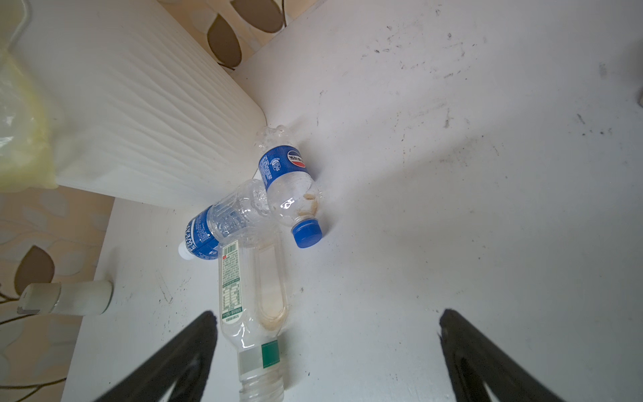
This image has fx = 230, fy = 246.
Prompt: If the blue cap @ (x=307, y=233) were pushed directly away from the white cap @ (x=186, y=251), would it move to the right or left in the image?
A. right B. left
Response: A

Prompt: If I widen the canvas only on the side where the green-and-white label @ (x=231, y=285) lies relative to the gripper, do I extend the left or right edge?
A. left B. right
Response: A

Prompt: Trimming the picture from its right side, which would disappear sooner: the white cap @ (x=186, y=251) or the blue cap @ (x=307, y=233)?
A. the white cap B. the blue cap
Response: B

